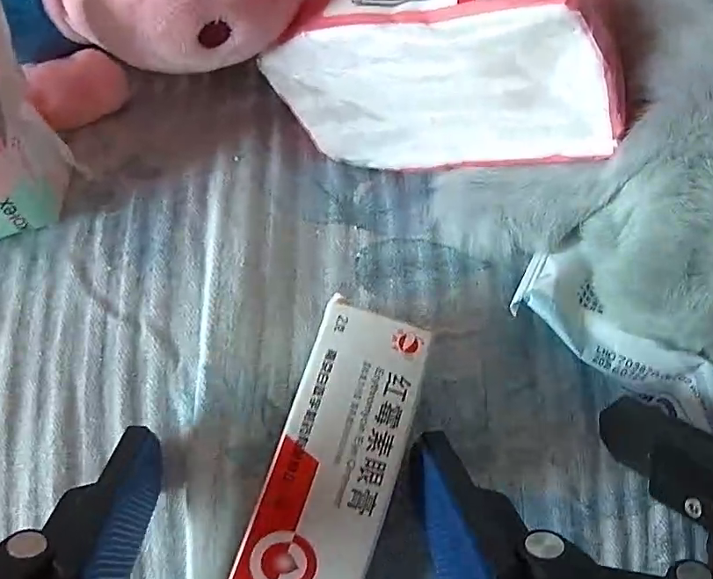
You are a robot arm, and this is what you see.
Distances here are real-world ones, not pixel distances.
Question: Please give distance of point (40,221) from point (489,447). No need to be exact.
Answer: About 15 cm.

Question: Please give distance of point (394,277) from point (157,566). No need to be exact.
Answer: About 10 cm.

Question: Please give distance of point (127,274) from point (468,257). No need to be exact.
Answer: About 10 cm.

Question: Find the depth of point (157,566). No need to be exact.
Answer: About 11 cm.

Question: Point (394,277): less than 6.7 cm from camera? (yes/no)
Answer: No.

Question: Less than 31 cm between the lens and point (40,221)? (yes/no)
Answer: Yes.

